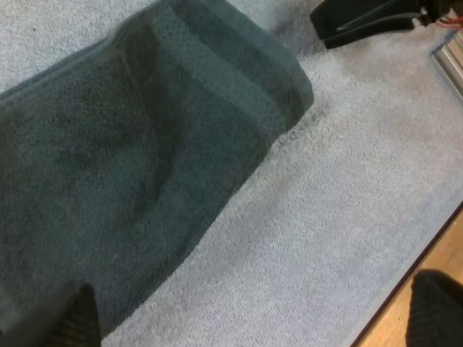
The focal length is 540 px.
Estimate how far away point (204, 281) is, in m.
0.350
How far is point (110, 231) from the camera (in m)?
0.329
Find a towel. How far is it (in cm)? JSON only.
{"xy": [90, 174], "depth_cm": 33.3}
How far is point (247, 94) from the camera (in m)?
0.403
